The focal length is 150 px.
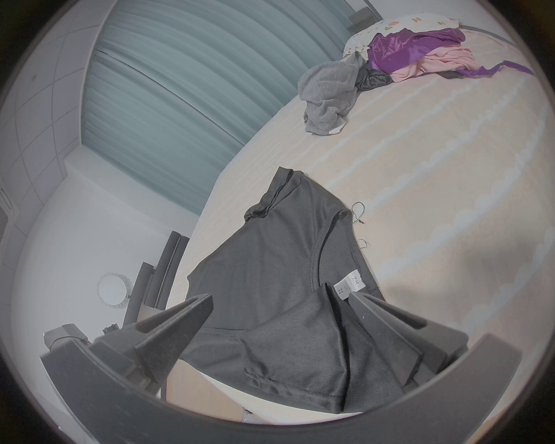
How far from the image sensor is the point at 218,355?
20.5 centimetres

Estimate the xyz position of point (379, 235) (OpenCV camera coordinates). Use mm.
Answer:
(110, 14, 141)

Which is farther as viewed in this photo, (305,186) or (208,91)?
(208,91)

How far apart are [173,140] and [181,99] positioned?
20.45 inches

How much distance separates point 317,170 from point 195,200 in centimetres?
244.2

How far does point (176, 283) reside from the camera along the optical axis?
73.2cm

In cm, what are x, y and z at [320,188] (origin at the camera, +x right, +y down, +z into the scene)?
(6.9, -5.4, 23.0)

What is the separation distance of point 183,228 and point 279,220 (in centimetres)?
252.8

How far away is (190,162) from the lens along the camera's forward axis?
1.694 m

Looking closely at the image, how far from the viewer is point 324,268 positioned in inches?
6.52

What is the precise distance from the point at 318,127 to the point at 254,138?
3.049 ft

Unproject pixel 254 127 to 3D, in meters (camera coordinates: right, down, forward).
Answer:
(-0.226, -0.960, 1.357)

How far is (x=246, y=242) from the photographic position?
0.330m

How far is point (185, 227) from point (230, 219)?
2263 mm

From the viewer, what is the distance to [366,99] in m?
0.263

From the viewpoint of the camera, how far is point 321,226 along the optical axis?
19.4 centimetres

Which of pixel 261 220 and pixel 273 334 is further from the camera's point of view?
pixel 261 220

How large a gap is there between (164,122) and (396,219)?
2094mm

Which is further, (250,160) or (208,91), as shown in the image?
(208,91)

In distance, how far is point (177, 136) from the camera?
140.1cm

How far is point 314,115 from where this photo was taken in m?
0.278

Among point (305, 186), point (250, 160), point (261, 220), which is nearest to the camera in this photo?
point (305, 186)

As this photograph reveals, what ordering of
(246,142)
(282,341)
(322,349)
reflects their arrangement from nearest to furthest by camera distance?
1. (322,349)
2. (282,341)
3. (246,142)
